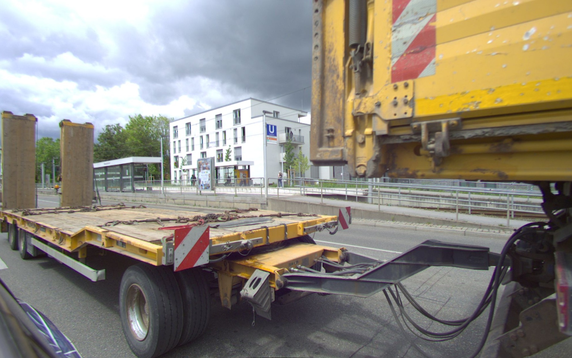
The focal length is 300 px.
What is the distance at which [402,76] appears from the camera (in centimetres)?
127

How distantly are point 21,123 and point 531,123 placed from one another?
3232 centimetres

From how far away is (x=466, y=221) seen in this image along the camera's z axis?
883 cm

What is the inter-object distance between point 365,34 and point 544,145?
31060 millimetres

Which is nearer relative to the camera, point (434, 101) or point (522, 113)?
point (434, 101)

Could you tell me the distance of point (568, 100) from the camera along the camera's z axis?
75.6 feet

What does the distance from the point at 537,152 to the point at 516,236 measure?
22756 millimetres

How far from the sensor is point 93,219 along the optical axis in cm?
525

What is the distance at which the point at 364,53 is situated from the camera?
3.40 ft

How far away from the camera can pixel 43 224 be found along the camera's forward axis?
4.62 meters

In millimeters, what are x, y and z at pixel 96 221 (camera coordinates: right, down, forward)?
(-3052, 695, 4916)

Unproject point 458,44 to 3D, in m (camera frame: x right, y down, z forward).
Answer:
(0.60, -0.44, 1.01)

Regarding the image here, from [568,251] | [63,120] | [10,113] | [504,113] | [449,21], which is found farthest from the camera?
[504,113]

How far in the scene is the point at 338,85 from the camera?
121cm

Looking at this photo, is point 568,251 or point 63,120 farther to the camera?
point 63,120

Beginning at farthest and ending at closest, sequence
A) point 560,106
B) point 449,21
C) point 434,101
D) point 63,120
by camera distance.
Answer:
point 560,106 → point 63,120 → point 434,101 → point 449,21

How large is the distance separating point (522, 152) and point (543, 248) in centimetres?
2349

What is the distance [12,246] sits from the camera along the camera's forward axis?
22.1 ft

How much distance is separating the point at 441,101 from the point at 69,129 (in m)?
11.1

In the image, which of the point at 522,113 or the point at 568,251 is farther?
the point at 522,113

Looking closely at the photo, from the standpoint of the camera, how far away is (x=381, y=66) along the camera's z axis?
1034mm

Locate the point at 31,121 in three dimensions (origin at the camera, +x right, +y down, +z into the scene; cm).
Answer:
(-730, -161, 866)

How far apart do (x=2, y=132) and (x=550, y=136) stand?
33248 millimetres
